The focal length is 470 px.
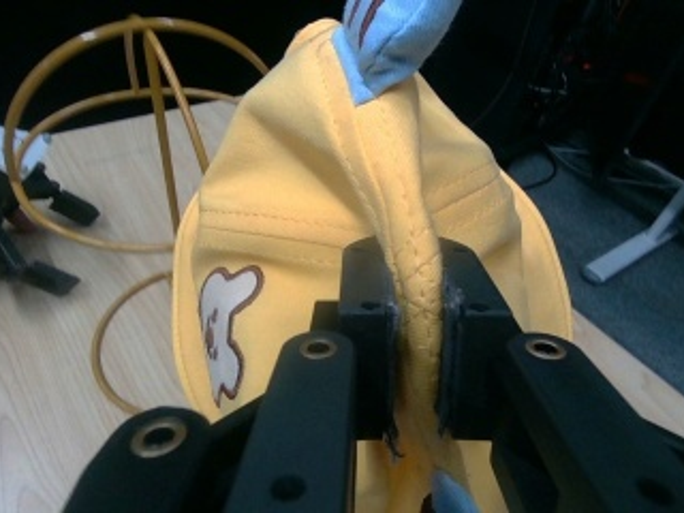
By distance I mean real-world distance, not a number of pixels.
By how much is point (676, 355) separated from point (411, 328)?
4.835 feet

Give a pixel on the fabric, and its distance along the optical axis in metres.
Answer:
[417,283], 0.092 metres

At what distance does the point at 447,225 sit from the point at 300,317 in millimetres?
49

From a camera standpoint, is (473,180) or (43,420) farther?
(43,420)

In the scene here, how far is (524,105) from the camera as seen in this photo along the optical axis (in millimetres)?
1630

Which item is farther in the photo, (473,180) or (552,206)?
(552,206)

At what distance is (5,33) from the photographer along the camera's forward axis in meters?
1.138

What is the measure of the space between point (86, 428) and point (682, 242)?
6.163 ft

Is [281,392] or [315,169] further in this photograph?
[315,169]

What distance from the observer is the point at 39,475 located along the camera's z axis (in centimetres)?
31.6

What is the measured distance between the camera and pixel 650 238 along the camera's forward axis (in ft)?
4.992

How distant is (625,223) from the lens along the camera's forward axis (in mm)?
1642

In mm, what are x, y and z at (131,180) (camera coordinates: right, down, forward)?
(-244, -88, 546)

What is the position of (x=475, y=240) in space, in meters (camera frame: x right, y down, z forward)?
(0.040, -0.005, 0.136)

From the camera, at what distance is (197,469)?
54 mm

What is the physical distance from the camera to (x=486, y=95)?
1.448m

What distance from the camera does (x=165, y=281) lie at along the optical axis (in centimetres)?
44.5

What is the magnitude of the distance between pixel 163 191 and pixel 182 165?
5.0 cm
